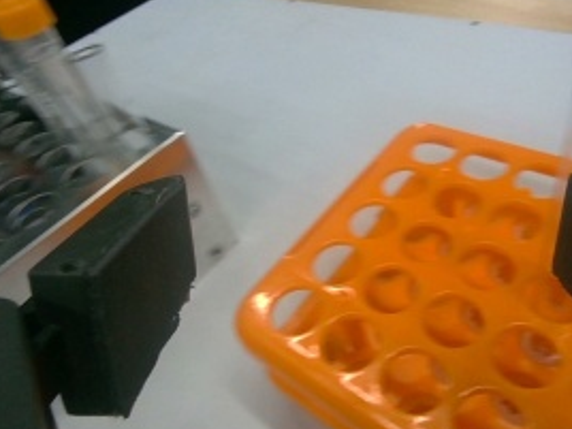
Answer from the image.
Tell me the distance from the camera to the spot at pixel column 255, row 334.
15.4 cm
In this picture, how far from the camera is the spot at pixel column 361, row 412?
12.6 cm
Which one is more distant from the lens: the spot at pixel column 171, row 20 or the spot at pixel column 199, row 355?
the spot at pixel column 171, row 20
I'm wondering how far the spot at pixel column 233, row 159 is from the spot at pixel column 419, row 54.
15.9 cm
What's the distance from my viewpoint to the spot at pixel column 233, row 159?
30.6 cm
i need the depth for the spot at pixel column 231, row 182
29.0 cm
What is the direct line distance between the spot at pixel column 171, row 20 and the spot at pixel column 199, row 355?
40.9 cm
